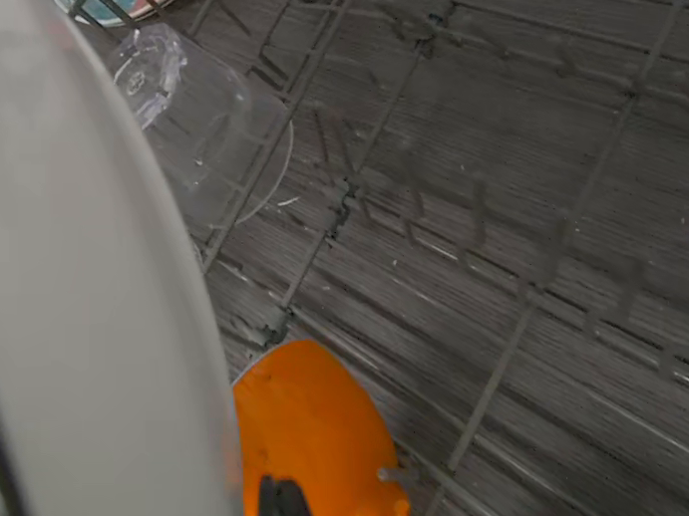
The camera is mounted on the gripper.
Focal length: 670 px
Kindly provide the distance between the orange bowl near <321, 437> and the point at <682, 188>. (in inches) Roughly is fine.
Estimated: 8 in.
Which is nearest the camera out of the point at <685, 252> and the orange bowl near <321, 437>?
Going with the orange bowl near <321, 437>.
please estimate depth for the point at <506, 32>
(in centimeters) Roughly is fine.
The point at <506, 32> sits about 40 cm away.
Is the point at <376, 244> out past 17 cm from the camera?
yes
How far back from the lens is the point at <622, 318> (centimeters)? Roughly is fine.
Its depth is about 34 cm.
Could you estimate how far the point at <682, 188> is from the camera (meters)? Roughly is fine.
0.34 m.
